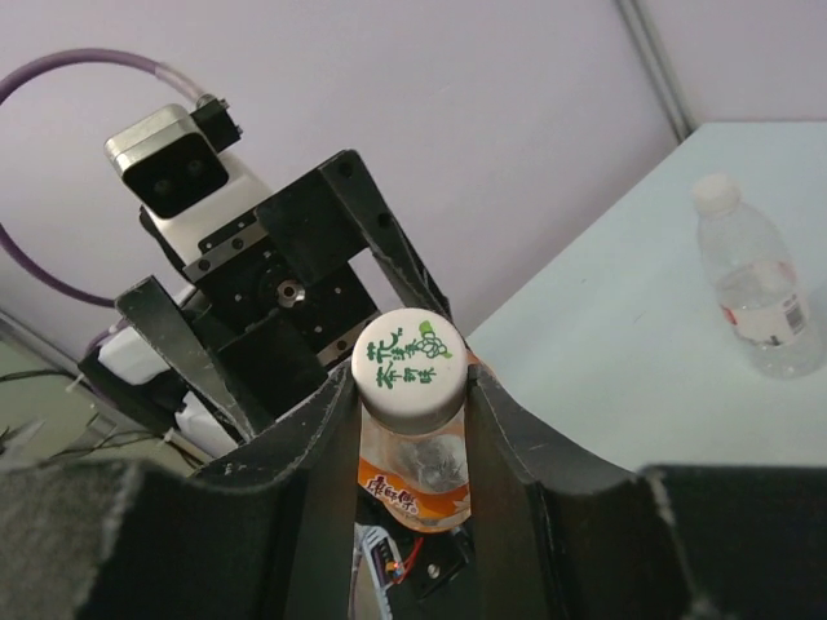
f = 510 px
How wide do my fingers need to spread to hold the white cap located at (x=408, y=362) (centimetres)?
The true width of the white cap located at (x=408, y=362) is 2.8 centimetres.

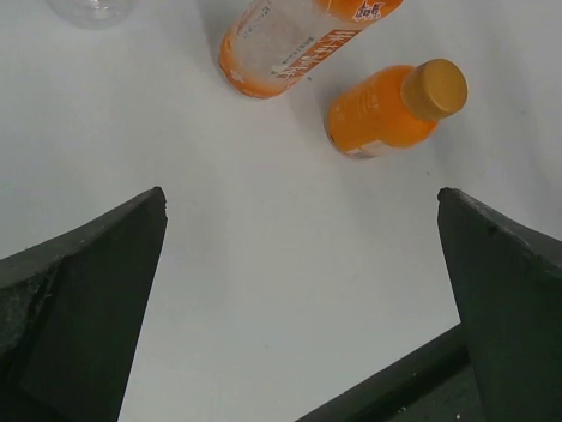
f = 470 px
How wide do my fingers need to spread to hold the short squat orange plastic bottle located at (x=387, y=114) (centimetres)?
The true width of the short squat orange plastic bottle located at (x=387, y=114) is 5.9 centimetres.

